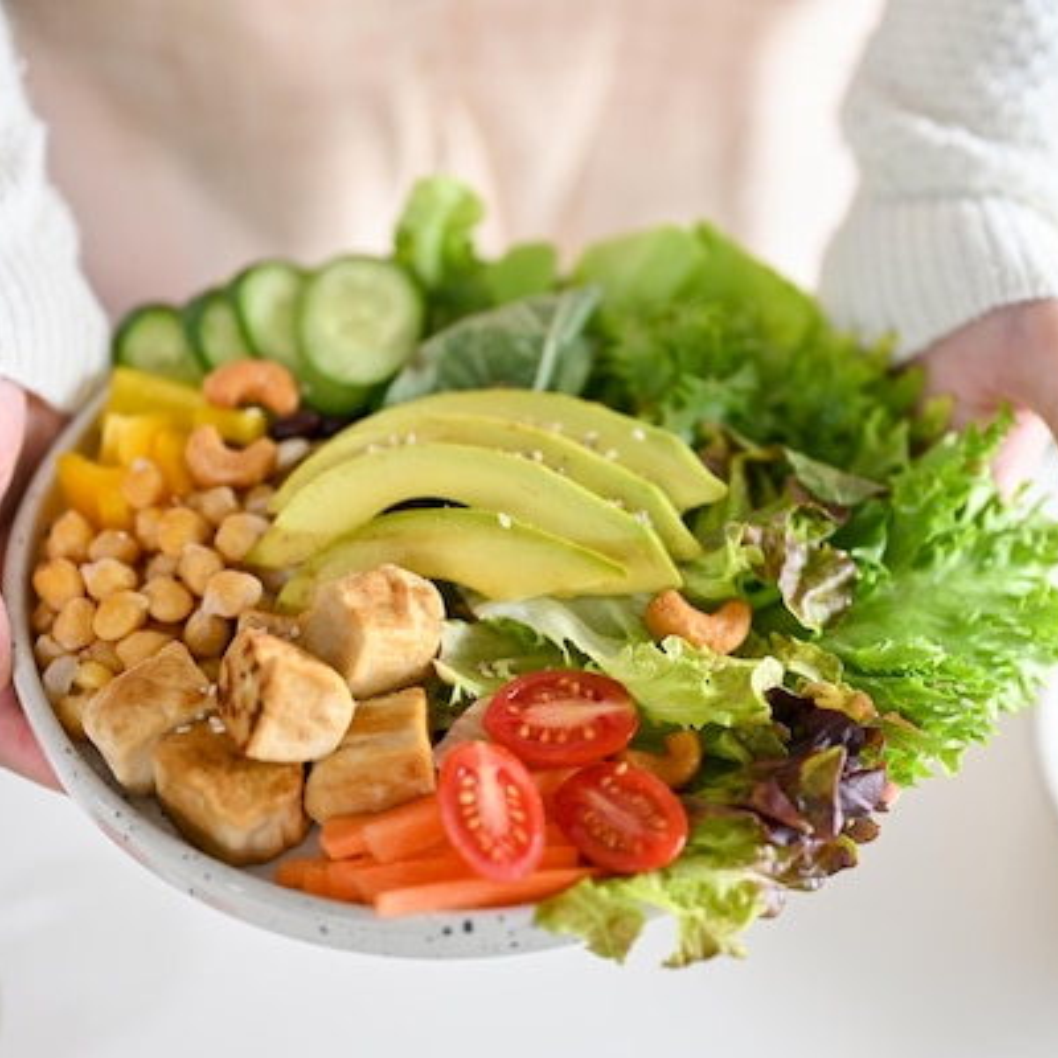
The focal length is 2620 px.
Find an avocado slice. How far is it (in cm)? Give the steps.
Pixel: (538, 413)
Endpoints: (321, 445), (723, 482)
Apparent size = √((723 − 321)² + (482 − 445)²) = 404 px
Physical size ≈ 10.3 cm
Distance = focal length × physical size ÷ apparent size = 2620 × 10.3 ÷ 404 = 66.8 cm
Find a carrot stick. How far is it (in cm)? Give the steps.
Pixel: (443, 868)
Endpoints: (350, 879), (580, 853)
Apparent size = √((580 − 350)² + (879 − 853)²) = 231 px
Physical size ≈ 5.2 cm
Distance = focal length × physical size ÷ apparent size = 2620 × 5.2 ÷ 231 = 59.0 cm
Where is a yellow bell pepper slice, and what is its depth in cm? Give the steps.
Pixel: (181, 406)
Endpoints: (112, 384), (263, 432)
Apparent size = √((263 − 112)² + (432 − 384)²) = 158 px
Physical size ≈ 4.2 cm
Distance = focal length × physical size ÷ apparent size = 2620 × 4.2 ÷ 158 = 69.6 cm
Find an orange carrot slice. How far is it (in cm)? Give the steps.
Pixel: (477, 892)
Endpoints: (376, 905), (596, 871)
Apparent size = √((596 − 376)² + (905 − 871)²) = 223 px
Physical size ≈ 4.9 cm
Distance = focal length × physical size ÷ apparent size = 2620 × 4.9 ÷ 223 = 57.6 cm
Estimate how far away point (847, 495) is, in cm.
66.6
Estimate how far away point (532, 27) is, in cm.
80.2
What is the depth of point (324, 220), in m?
0.844
